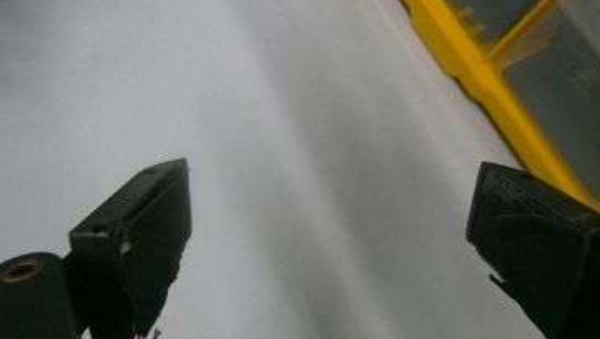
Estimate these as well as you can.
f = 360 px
The estimated depth of the spot at pixel [343, 213] from the camera is twenty-three centimetres.
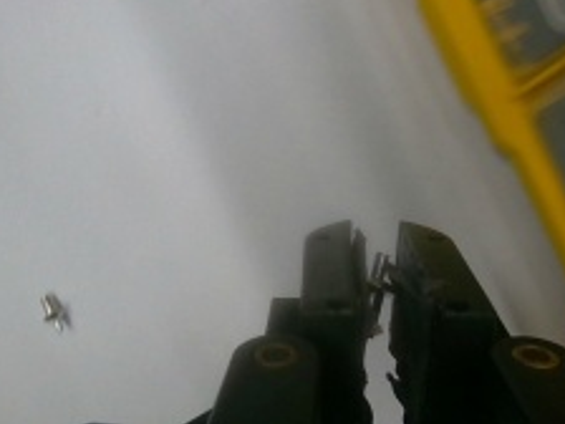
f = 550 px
The estimated depth of the spot at pixel [49, 104] from the camera is twenty-six centimetres.
